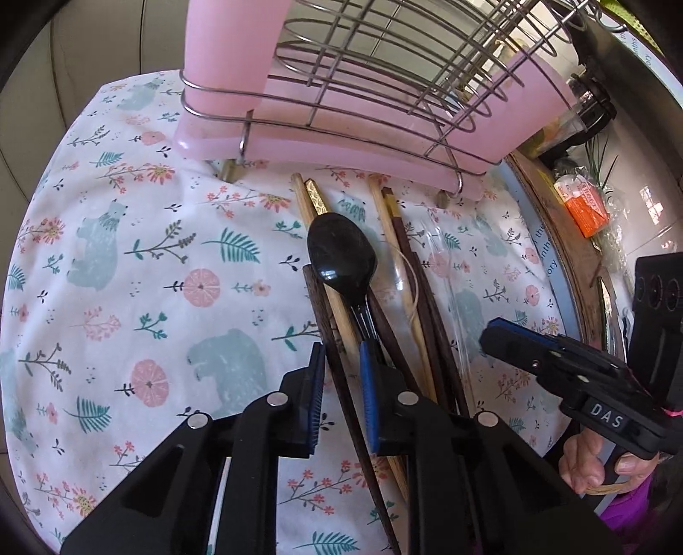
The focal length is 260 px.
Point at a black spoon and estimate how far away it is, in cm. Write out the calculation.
Position in the image: (342, 256)
Edge pixels: (331, 288), (377, 260)
Size in the image = sqrt((377 - 331)^2 + (288 - 260)^2) = 54 px
Real size: about 3.0 cm
Distance = focal length * real size / size in the image = 260 * 3.0 / 54 = 14.4 cm
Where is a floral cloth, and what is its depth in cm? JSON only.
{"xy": [141, 265], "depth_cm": 11.3}
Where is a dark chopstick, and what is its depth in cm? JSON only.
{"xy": [337, 367], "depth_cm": 13.1}
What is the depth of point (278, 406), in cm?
7.4
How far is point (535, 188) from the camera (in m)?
0.316
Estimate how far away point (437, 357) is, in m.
0.144
